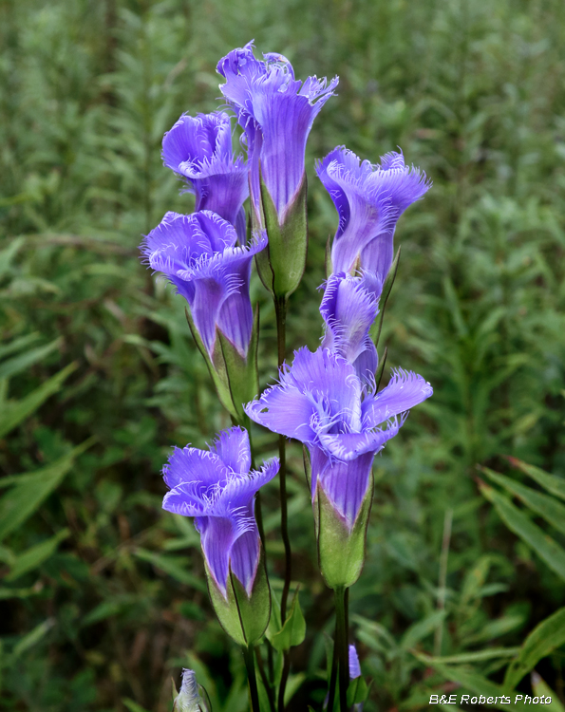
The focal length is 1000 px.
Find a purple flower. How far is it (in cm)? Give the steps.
Location: (336, 421)
Opposite edges: (292, 365), (370, 469)
Apparent size = √((370 - 292)² + (469 - 365)²) = 130 px
True size ≈ 2.4 cm
Depth = focal length × true size / apparent size = 1000 × 2.4 / 130 = 18.5 cm
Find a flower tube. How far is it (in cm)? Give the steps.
Location: (274, 154)
Opposite edges: (252, 42), (288, 294)
Apparent size = √((288 - 252)² + (294 - 42)²) = 255 px
True size ≈ 5.2 cm
Depth = focal length × true size / apparent size = 1000 × 5.2 / 255 = 20.4 cm
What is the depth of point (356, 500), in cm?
18.8
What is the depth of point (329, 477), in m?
0.187
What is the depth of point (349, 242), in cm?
20.4
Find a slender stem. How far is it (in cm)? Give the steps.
Location: (283, 462)
Opposite edges: (283, 297), (283, 622)
Apparent size = 622 - 297 = 325 px
True size ≈ 6.8 cm
Depth = focal length × true size / apparent size = 1000 × 6.8 / 325 = 20.9 cm
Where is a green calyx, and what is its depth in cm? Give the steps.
Location: (284, 244)
Opposite edges: (279, 298), (305, 173)
Apparent size = √((305 - 279)² + (298 - 173)²) = 128 px
True size ≈ 2.6 cm
Depth = focal length × true size / apparent size = 1000 × 2.6 / 128 = 20.3 cm
